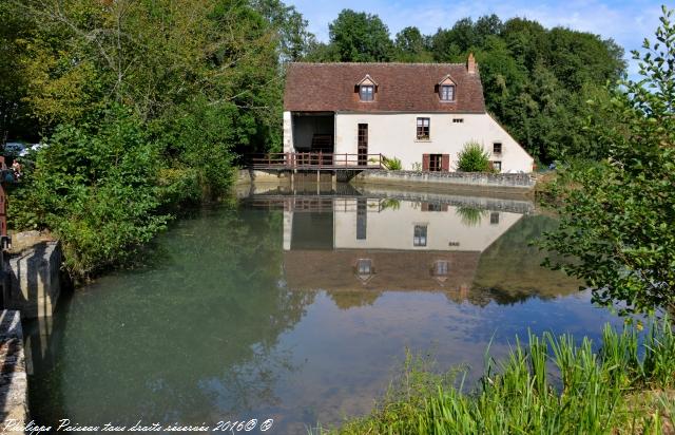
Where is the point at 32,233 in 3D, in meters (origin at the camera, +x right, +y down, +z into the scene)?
(-6.22, 0.33, 12.59)

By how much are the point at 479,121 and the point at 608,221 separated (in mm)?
33079

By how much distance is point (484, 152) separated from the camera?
39.3 meters

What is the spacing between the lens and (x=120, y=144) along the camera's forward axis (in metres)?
13.4

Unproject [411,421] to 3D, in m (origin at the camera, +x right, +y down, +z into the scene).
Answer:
(0.69, 1.89, 5.73)

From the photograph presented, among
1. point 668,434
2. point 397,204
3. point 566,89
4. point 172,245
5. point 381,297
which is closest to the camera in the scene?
point 668,434

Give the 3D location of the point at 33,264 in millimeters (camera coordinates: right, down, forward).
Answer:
(-5037, 777, 10227)

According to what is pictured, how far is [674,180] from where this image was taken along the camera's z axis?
661 centimetres

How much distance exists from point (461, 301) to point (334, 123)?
29625mm

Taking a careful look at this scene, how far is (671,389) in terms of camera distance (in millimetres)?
6242

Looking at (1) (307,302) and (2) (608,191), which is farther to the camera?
(1) (307,302)

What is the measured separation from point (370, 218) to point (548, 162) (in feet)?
90.4

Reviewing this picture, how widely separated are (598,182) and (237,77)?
27.0 m

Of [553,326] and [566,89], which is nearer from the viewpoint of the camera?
[553,326]

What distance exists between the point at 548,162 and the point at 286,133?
68.1 feet

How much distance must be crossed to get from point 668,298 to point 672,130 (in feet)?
6.29

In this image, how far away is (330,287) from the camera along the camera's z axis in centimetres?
1379

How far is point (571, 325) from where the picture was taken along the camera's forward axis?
10.9 m

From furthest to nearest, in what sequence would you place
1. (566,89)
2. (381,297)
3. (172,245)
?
(566,89) > (172,245) > (381,297)

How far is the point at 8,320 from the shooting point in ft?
26.5

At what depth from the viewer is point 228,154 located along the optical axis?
2691 cm

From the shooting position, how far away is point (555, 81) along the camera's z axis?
160 ft

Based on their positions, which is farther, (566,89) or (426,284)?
(566,89)
